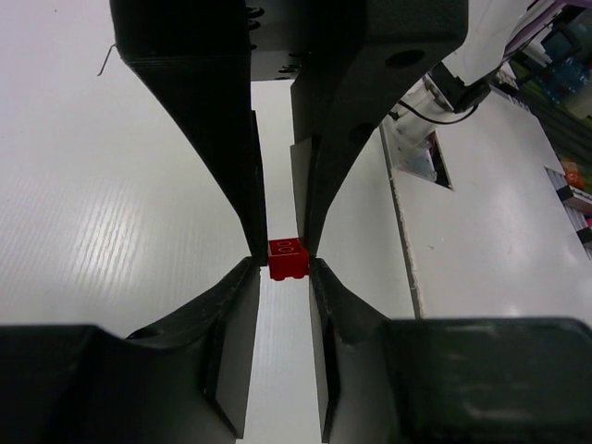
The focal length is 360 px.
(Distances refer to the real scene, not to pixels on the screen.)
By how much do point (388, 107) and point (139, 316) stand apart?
9.80 inches

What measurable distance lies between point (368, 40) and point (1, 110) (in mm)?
350

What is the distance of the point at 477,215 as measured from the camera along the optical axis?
58.3 centimetres

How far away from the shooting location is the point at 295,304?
34.3cm

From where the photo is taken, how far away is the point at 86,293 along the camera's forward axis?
0.261m

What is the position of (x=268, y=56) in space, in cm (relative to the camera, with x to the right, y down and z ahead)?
(-1.0, -5.3, 11.5)

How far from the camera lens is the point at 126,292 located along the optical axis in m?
0.275

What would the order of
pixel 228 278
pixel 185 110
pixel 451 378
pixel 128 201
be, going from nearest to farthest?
pixel 451 378 < pixel 185 110 < pixel 228 278 < pixel 128 201

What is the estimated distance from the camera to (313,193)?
12.5 centimetres

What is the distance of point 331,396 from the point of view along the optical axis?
0.065m

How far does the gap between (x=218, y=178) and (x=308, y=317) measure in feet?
0.840

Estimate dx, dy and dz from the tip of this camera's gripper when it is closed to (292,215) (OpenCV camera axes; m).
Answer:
(-0.001, -0.026, 0.245)

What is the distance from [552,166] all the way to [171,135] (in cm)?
91.5

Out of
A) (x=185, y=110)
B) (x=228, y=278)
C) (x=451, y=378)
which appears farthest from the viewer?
(x=228, y=278)

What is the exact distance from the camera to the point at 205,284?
0.309 metres

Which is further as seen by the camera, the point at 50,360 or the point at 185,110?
the point at 185,110

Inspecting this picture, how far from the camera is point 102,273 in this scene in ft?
0.895

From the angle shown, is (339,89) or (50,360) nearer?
(50,360)

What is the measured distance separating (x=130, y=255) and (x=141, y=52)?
0.259 m

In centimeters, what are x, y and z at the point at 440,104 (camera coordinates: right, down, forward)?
(20.3, -17.0, 51.7)

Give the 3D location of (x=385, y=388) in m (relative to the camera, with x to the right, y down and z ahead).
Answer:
(0.009, 0.018, 0.038)

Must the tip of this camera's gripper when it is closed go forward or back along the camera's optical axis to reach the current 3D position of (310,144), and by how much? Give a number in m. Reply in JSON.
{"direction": "back", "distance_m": 0.037}

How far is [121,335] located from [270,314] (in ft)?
0.400

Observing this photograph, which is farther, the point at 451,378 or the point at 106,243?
the point at 106,243

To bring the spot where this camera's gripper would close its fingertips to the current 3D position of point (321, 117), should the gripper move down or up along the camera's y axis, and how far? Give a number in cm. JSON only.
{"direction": "up", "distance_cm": 4.7}

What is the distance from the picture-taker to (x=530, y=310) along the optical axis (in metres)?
0.528

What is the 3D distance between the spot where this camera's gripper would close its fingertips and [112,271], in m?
0.189
